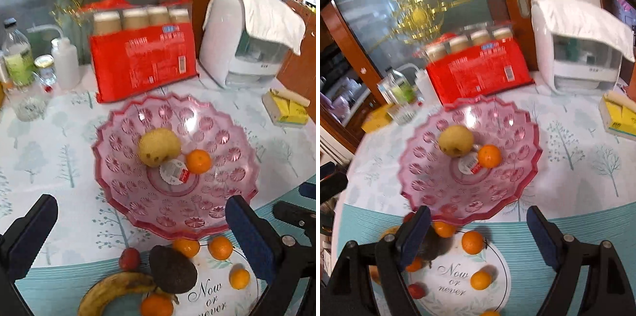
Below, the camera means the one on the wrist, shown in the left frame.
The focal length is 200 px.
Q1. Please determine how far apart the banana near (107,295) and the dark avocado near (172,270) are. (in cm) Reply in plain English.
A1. Close to 9.2 cm.

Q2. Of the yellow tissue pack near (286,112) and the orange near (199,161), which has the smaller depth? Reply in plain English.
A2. I'd say the orange.

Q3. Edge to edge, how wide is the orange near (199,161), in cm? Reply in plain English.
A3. I'd put it at 4.6 cm.

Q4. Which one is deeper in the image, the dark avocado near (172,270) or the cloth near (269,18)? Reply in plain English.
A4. The cloth is further away.

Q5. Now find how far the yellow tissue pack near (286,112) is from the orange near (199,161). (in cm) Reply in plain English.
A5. 32.9 cm

